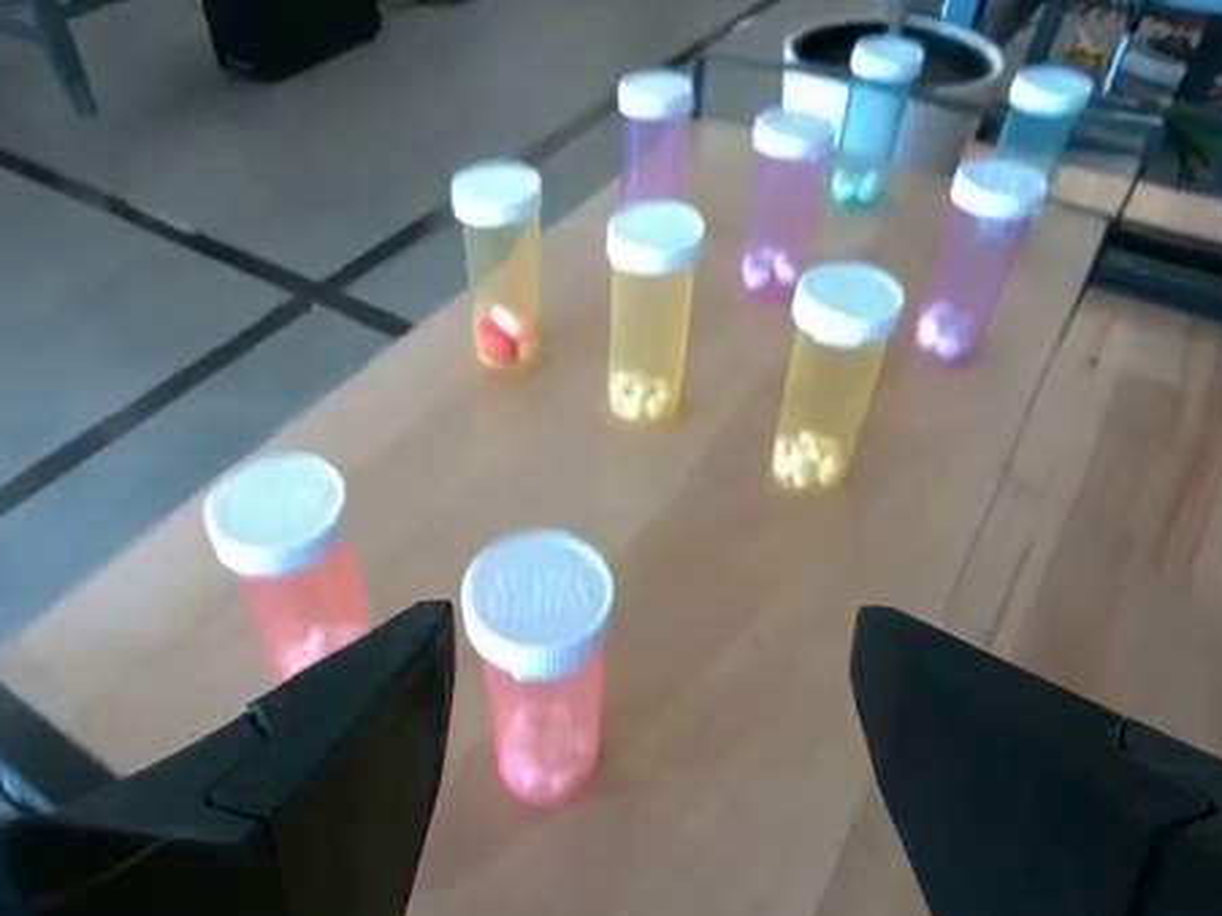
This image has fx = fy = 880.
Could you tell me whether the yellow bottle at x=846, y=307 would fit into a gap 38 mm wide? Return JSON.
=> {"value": true}
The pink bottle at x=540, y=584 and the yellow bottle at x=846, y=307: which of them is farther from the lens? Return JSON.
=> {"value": "yellow bottle"}
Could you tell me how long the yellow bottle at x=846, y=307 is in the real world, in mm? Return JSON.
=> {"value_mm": 65}
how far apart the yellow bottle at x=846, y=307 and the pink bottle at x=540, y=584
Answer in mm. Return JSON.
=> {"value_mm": 115}
